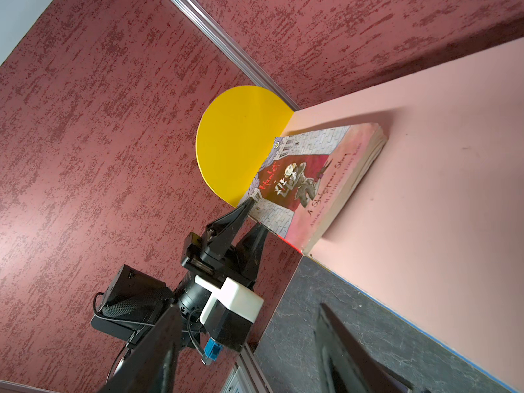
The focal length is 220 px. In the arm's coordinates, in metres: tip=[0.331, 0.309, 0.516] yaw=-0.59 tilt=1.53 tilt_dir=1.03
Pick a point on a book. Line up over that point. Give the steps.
Book: at (317, 163)
Where the gripper would land: (368, 384)
Gap right in the picture ≈ 0.047 m (measured parallel to the ground, though from here the point appears left of the landing spot)
Gap up in the picture ≈ 0.178 m
Picture right, in the arm's axes = (cos(yaw), sin(yaw)) = (cos(-0.59), sin(-0.59)) = (0.831, -0.556)
Picture up, in the arm's axes = (-sin(yaw), cos(yaw)) = (0.556, 0.831)
Move = gap right × picture right + gap up × picture up = 0.047 × (0.831, -0.556) + 0.178 × (0.556, 0.831) = (0.138, 0.122) m
Target = tip + move = (0.331, 0.309) + (0.138, 0.122) = (0.469, 0.431) m
Distance to move = √(0.138² + 0.122²) = 0.184 m
Lined up before the move (within 0.02 m)? 0.184 ≥ 0.02, so no
